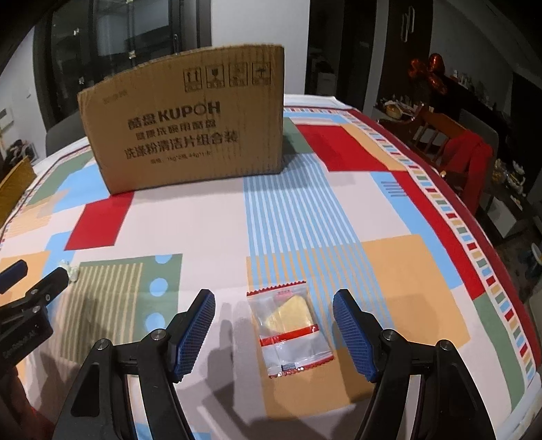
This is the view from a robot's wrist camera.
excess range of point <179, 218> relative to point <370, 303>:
2.5 inches.
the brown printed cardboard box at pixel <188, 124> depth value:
7.5 inches.
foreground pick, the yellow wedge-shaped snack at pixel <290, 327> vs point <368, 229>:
The yellow wedge-shaped snack at pixel <290, 327>.
